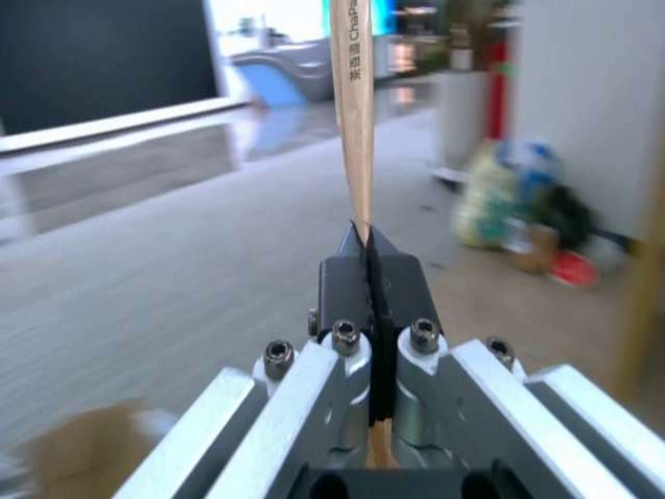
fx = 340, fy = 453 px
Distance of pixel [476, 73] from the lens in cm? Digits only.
161
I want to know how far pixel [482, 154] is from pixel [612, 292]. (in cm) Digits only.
58
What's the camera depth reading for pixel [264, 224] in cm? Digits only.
185
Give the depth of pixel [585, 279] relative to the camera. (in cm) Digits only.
107
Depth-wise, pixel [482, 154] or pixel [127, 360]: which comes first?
pixel [127, 360]
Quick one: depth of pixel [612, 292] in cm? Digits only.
105
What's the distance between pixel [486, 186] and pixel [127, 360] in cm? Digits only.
135
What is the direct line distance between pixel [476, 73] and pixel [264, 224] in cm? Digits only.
122
